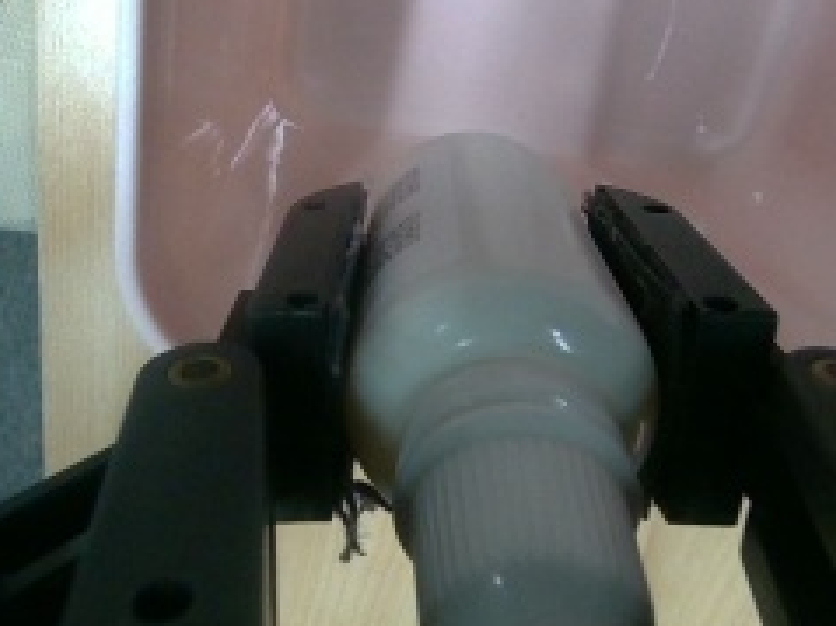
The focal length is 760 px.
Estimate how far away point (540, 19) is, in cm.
21.3
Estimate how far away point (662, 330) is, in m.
0.079
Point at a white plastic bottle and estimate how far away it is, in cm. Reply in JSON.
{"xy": [501, 368], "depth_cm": 6.9}
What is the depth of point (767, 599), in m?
0.071
